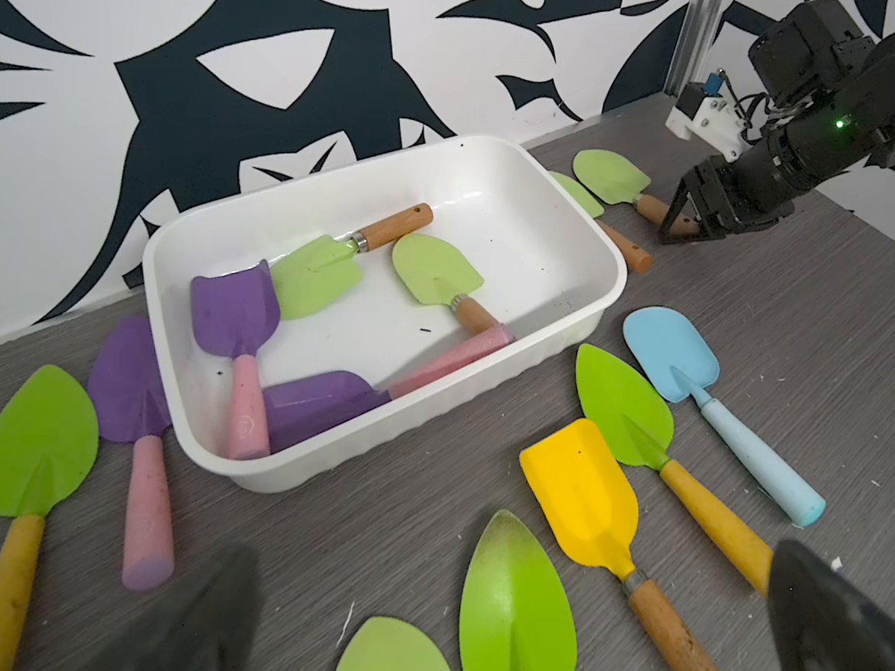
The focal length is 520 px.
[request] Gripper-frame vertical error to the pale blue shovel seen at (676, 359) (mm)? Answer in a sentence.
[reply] For the arm to point straight at the pale blue shovel seen at (676, 359), its up/down shift in the tool frame is 187 millimeters down.
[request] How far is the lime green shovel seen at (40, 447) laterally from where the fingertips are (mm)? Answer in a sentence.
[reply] The off-center distance of the lime green shovel seen at (40, 447) from the gripper centerline is 327 millimeters to the left.
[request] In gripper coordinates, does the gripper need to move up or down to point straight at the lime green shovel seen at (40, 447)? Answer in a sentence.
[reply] In the end effector's frame, the vertical direction toward the lime green shovel seen at (40, 447) is down.
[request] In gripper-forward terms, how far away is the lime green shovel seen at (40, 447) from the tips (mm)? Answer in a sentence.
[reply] The forward offset of the lime green shovel seen at (40, 447) from the gripper's fingertips along the gripper's axis is 218 millimeters.
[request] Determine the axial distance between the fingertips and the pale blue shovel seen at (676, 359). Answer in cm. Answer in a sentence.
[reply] Along where the gripper points, the separation between its tips and the pale blue shovel seen at (676, 359) is 32.9 centimeters.
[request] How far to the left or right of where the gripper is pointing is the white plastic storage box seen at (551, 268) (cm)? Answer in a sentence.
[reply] To line the gripper up with the white plastic storage box seen at (551, 268), it needs to move 5.0 centimeters to the right.
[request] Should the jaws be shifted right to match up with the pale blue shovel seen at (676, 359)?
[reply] Yep
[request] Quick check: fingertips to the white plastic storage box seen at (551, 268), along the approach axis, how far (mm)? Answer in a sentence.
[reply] The along-axis distance from the fingertips to the white plastic storage box seen at (551, 268) works out to 411 millimeters.
